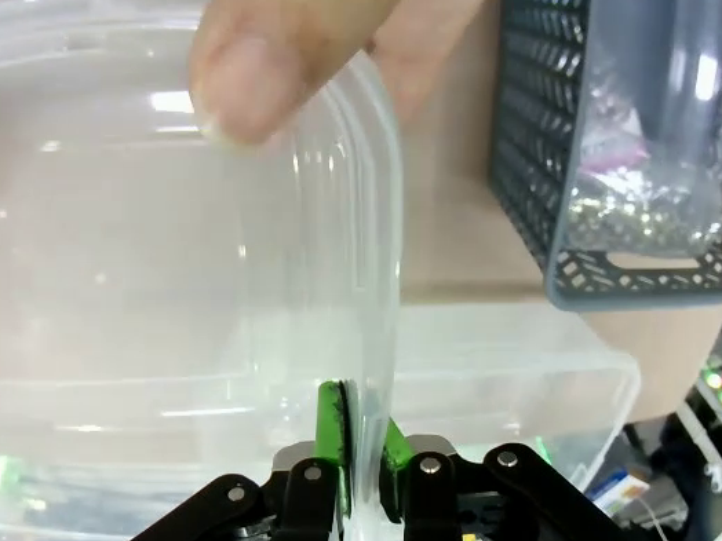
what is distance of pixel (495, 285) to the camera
395 millimeters, roughly.
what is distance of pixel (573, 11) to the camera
193 millimeters, roughly.
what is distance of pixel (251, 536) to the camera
95 millimeters, roughly.
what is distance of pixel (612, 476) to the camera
1433 millimeters, roughly.
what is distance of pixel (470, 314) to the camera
386 millimeters, roughly.
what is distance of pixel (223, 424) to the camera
374 millimeters, roughly.
